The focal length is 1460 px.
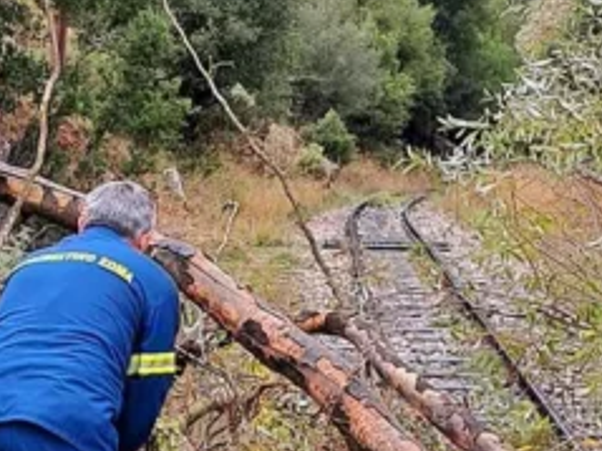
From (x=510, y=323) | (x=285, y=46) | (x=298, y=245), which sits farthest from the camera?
(x=285, y=46)

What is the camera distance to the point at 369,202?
76.2ft

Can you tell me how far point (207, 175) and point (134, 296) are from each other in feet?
59.4

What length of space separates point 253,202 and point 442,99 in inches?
904

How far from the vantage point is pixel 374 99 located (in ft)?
114

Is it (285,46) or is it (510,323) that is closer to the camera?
(510,323)

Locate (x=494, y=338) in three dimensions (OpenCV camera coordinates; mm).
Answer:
(900, 535, 6993)

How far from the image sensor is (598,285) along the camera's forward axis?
6696mm

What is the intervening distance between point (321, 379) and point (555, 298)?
5.96 feet

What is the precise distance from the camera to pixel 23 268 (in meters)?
4.60

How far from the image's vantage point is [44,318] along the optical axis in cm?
434

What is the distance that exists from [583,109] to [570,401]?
5.19 feet

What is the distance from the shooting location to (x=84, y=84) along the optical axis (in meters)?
13.5

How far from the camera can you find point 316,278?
15.1 meters

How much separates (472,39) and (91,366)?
151 feet

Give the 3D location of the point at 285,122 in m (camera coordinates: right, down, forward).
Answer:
(-0.32, -2.00, 28.59)

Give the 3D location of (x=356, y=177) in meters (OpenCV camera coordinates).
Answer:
(1.12, -0.99, 30.77)

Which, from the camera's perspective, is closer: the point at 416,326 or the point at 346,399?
the point at 346,399

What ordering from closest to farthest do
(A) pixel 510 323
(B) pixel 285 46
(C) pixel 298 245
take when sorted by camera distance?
(A) pixel 510 323
(C) pixel 298 245
(B) pixel 285 46

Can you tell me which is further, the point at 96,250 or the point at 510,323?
the point at 510,323

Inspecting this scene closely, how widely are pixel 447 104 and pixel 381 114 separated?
9405 mm

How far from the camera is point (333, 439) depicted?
6.24 metres

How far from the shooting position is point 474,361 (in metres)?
7.82
